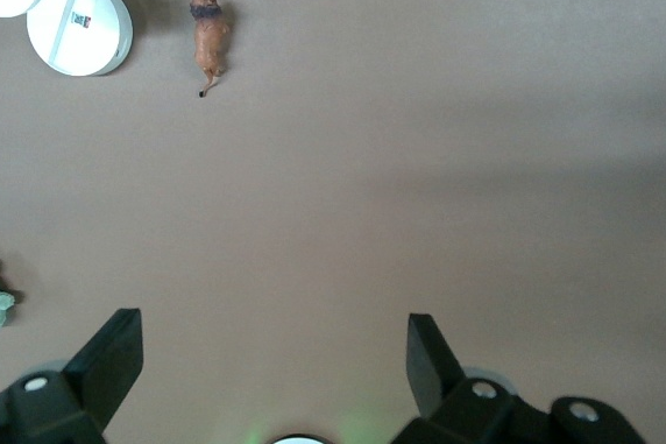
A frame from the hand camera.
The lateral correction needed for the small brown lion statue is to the left.
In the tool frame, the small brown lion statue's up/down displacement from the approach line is 19.1 cm up.
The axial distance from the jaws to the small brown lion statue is 37.1 cm.
